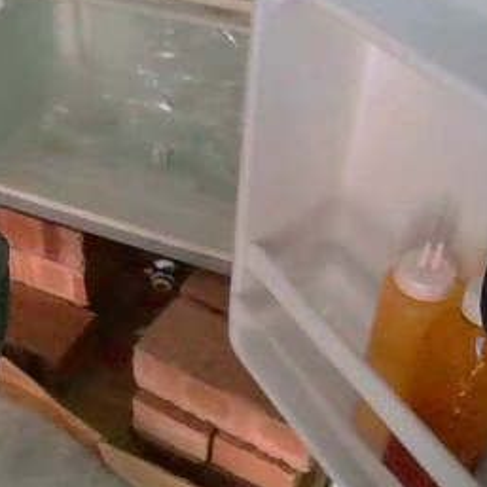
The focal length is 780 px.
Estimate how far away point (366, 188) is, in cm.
58.1
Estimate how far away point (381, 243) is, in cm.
58.3
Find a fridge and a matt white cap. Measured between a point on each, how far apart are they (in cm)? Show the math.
Fridge: at (277, 21), depth ≈ 48.1 cm
Matt white cap: at (425, 273), depth ≈ 50.3 cm
Offset across the image ≈ 18.6 cm
Depth offset = 50.3 - 48.1 = 2.2 cm
Straight-line distance = sqrt(offset across the image^2 + depth offset^2) = sqrt(18.6^2 + 2.2^2) = 18.7 cm
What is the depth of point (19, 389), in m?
0.927
